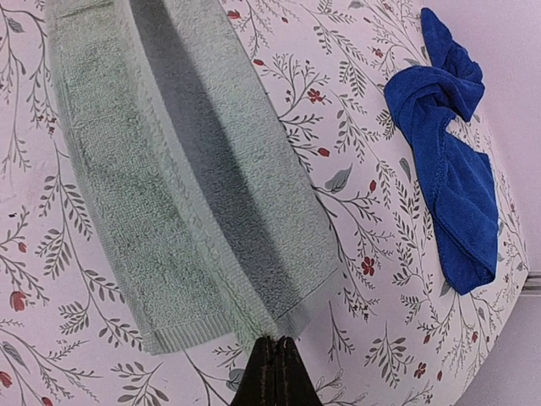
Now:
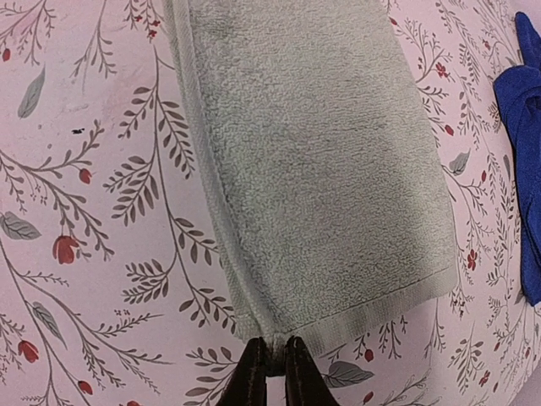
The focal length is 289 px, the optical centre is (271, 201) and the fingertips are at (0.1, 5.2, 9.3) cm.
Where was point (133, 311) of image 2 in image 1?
[69, 340]
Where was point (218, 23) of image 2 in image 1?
[94, 112]
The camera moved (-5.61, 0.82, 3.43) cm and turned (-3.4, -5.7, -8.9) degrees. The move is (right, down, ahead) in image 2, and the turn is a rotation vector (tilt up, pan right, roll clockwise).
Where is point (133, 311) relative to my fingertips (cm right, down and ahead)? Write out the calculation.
In image 1: (69, 340)
Lens distortion: too large to triangulate
Depth by eye ~ 10.6 cm
Right of the camera ~ -5.8 cm
Down from the camera ~ 4.7 cm
From the fingertips = (right, down, depth) - fingertips = (-5.8, 4.7, 10.6) - (0.1, 5.2, 9.3) = (-5.9, -0.5, 1.3) cm
Would the fingertips close on that exact spot? no
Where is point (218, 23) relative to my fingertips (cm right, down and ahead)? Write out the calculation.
In image 1: (94, 112)
Lens distortion: too large to triangulate
Depth by eye ~ 11.6 cm
Right of the camera ~ -2.5 cm
Down from the camera ~ -8.3 cm
From the fingertips = (right, down, depth) - fingertips = (-2.5, -8.3, 11.6) - (0.1, 5.2, 9.3) = (-2.6, -13.5, 2.3) cm
Would the fingertips close on that exact spot? no
